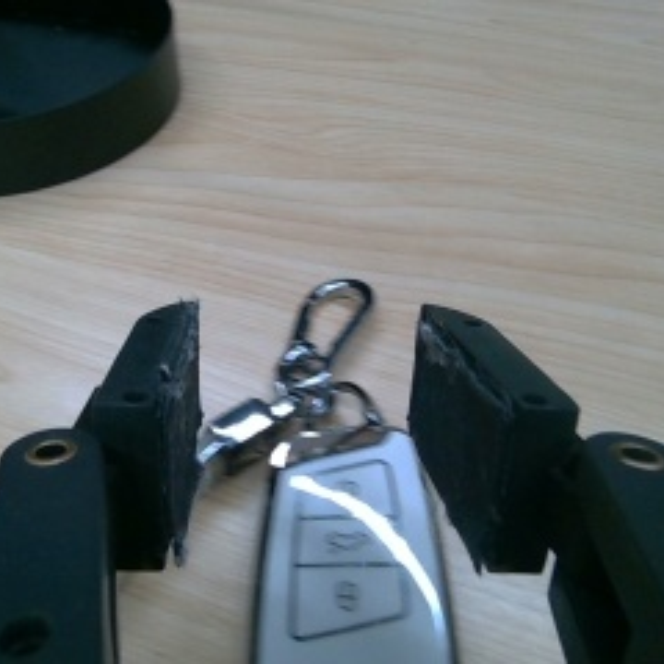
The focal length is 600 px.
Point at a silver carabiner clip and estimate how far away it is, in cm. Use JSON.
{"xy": [305, 366], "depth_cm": 16.8}
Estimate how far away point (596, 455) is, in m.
0.069
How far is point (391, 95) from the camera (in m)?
0.274
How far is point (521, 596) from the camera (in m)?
0.132
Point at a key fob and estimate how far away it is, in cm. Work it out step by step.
Pixel: (352, 593)
Opposite edges: (264, 545), (435, 545)
Apparent span = 435 - 264 = 171 px
Actual span ~ 3.4 cm
Distance = focal length * actual span / apparent span = 600 * 3.4 / 171 = 11.9 cm
